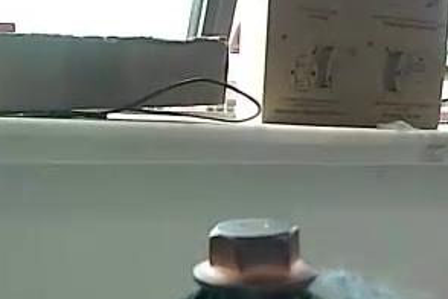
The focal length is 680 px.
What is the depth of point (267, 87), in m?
0.577
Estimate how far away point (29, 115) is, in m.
0.436
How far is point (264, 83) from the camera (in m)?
0.575
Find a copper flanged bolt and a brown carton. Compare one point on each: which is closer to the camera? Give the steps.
Copper flanged bolt: at (255, 252), depth ≈ 11.6 cm
Brown carton: at (343, 14), depth ≈ 60.3 cm
Comparison: 11.6 < 60.3
Closer to the camera: copper flanged bolt
